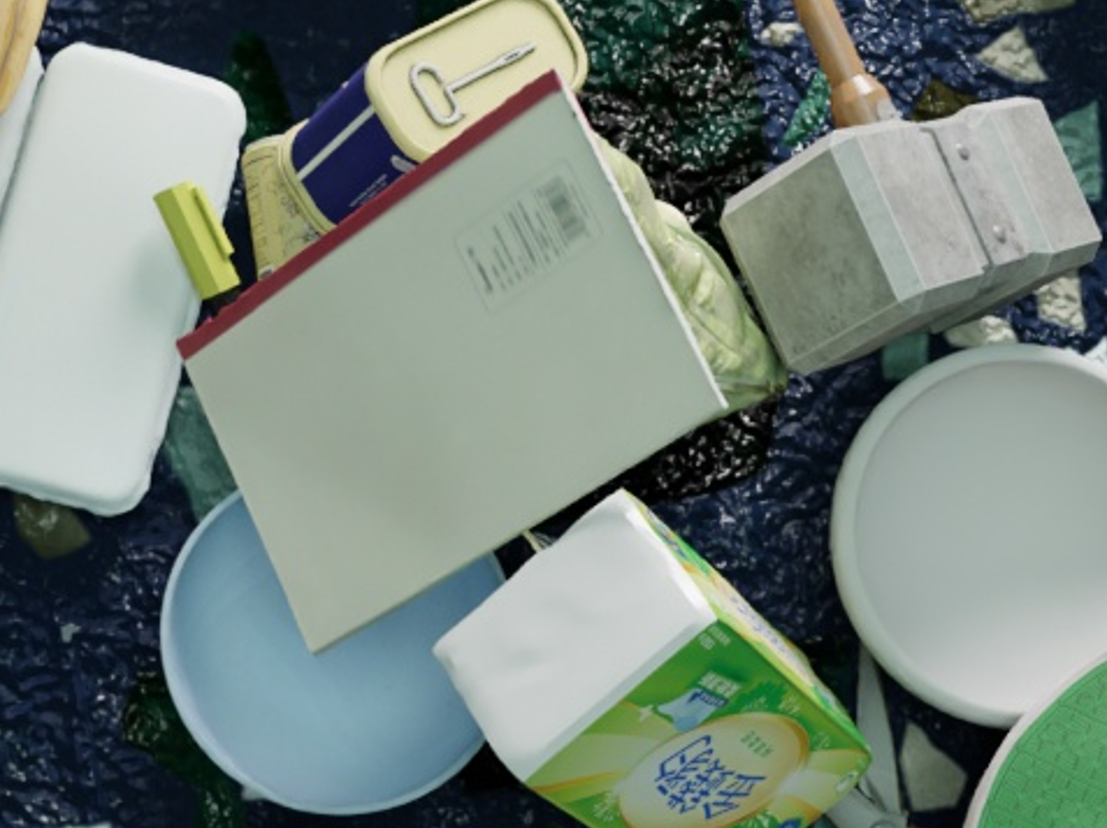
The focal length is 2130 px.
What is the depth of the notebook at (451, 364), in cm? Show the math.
Edges: (236, 486), (648, 241)
Physical span: about 19.1 cm
Span in pixels = sqrt((648 - 236)^2 + (486 - 241)^2) = 479 px
Depth = focal length * physical span / span in pixels = 2130 * 19.1 / 479 = 84.9 cm
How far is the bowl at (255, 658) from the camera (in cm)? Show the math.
Edges: (166, 584), (501, 584)
Physical span: about 14.7 cm
Span in pixels = 501 - 166 = 335 px
Depth = focal length * physical span / span in pixels = 2130 * 14.7 / 335 = 93.5 cm
